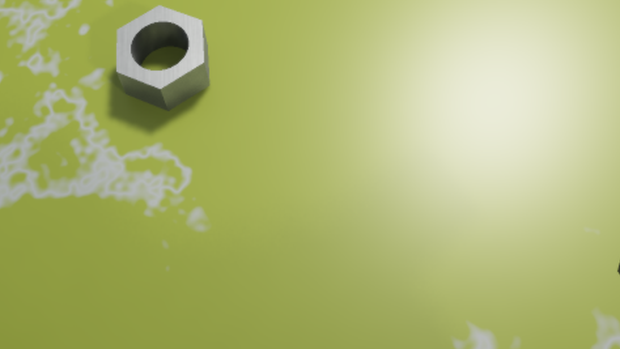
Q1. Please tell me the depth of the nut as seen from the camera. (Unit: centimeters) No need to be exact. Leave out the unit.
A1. 14

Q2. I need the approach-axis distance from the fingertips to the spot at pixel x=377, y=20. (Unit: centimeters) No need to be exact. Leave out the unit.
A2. 6

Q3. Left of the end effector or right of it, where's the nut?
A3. left

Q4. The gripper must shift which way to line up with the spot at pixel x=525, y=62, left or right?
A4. right

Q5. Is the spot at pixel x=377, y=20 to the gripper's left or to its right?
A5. right

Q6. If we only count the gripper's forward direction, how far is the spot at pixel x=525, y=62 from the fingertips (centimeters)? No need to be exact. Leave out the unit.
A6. 5

